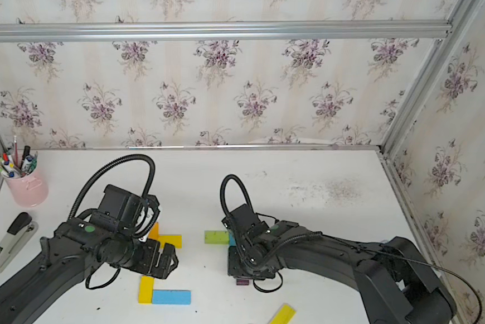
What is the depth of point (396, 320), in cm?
49.1
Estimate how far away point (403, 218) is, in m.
1.089
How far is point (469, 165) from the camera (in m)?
0.970
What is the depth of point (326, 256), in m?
0.590
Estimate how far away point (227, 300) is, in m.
0.932
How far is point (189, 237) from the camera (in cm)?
103.5
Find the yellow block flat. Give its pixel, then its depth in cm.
(145, 284), 95.8 cm
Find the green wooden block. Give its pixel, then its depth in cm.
(211, 237), 102.2 cm
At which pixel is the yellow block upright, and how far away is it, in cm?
(176, 240), 103.9 cm
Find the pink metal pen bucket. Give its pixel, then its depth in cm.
(32, 190), 104.8 cm
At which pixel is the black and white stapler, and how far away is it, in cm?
(19, 233), 99.3 cm
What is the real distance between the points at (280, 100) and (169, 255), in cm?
64.8
